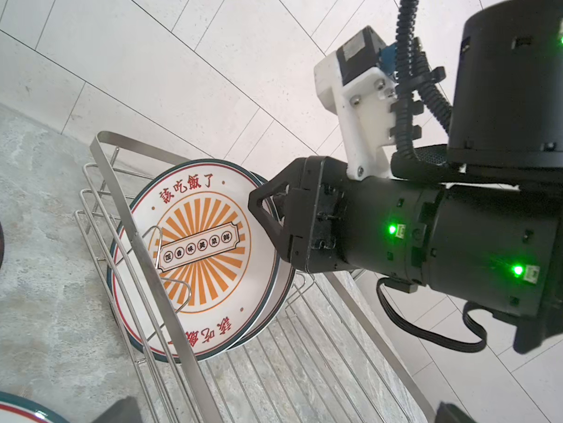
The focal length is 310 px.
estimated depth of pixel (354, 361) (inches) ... 22
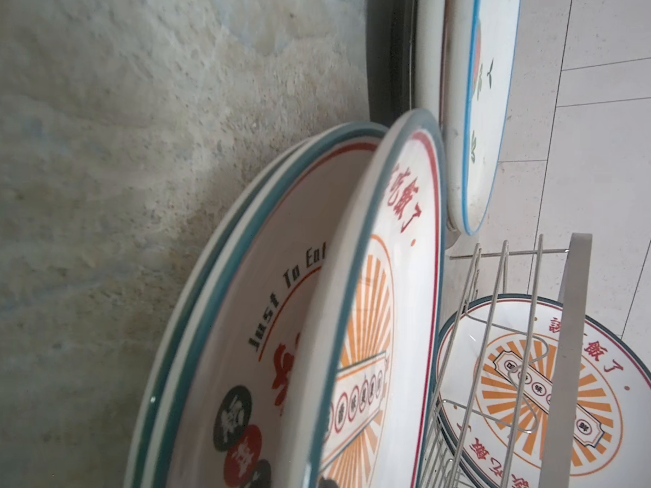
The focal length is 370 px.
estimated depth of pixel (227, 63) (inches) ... 4
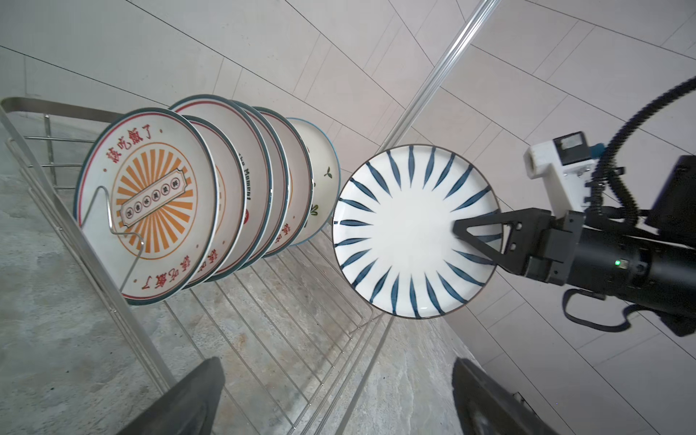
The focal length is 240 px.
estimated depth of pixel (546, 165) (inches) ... 10
